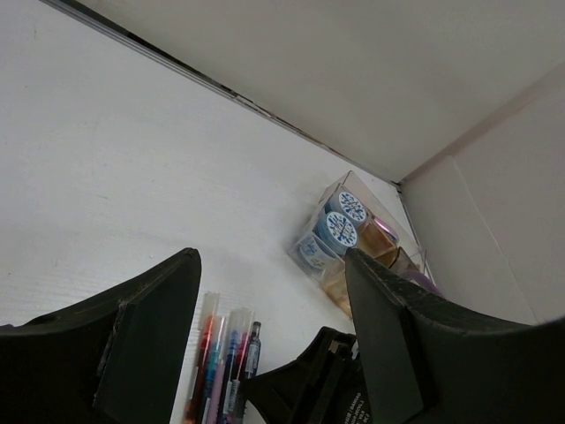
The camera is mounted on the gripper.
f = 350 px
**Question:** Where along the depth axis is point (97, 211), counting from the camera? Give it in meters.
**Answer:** Roughly 0.354 meters from the viewpoint.

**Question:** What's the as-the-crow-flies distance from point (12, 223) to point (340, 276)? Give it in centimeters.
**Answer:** About 39.0 centimeters.

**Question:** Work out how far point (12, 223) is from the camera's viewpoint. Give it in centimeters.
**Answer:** I'd say 29.8 centimeters.

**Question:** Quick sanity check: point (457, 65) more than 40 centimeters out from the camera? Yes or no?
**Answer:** Yes.

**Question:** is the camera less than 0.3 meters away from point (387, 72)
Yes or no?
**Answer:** No.

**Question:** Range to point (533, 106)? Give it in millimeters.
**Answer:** Maybe 769 millimeters.

